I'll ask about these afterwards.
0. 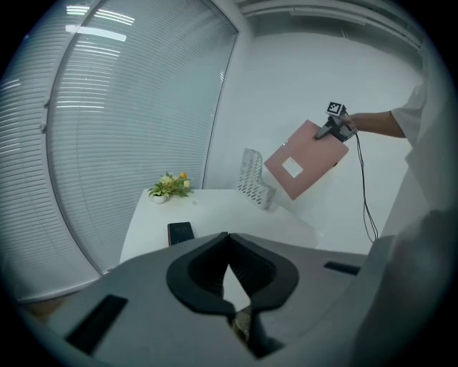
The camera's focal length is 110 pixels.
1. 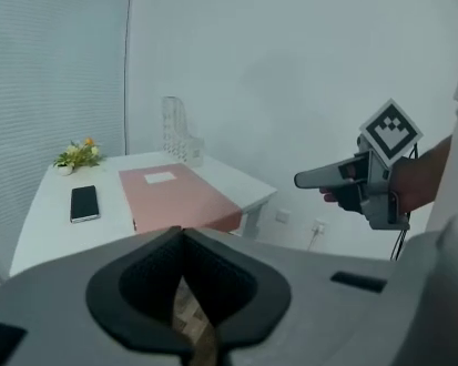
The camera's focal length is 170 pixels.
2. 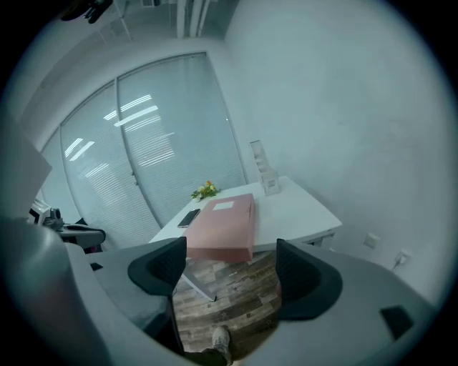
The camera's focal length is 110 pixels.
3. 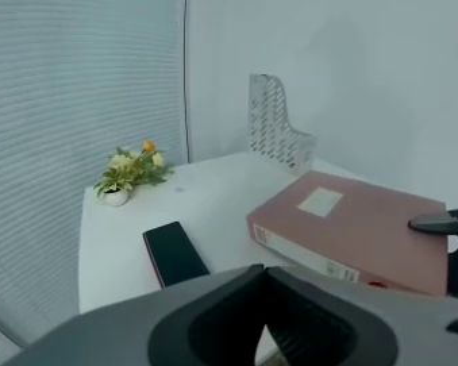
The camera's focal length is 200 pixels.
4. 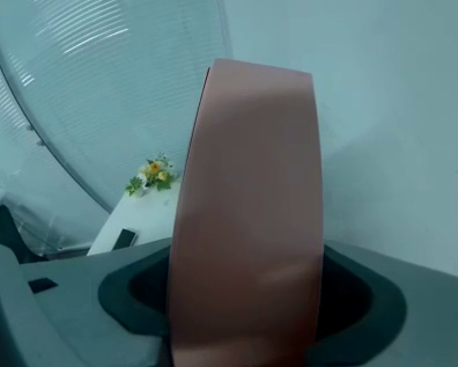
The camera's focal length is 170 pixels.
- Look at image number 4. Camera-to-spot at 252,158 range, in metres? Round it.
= 0.08
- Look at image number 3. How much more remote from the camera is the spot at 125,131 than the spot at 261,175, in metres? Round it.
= 0.14
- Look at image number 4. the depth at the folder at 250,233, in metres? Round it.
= 0.08
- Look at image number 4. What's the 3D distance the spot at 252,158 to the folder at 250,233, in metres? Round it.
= 0.03
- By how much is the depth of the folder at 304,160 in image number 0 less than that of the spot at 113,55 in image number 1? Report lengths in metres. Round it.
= 0.26
